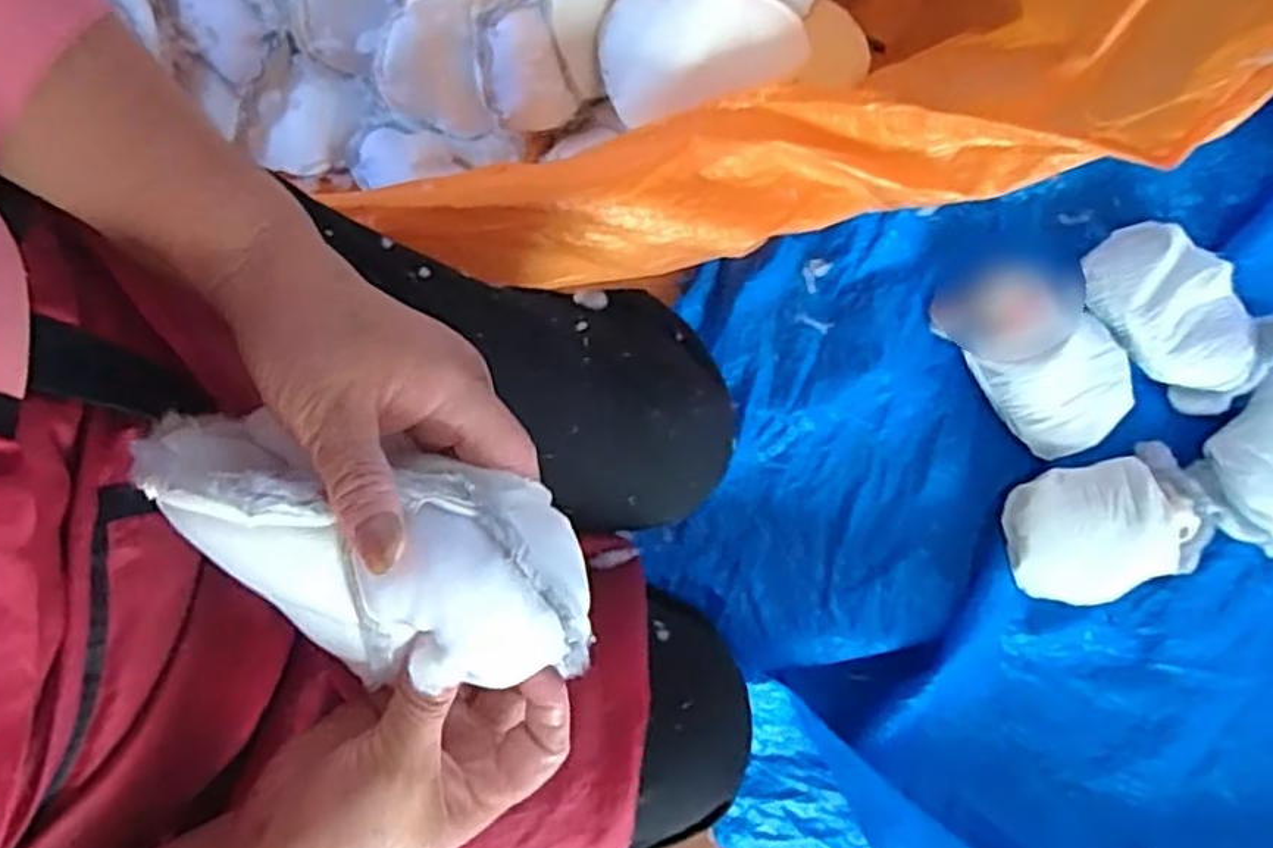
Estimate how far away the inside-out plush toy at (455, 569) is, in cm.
30.4
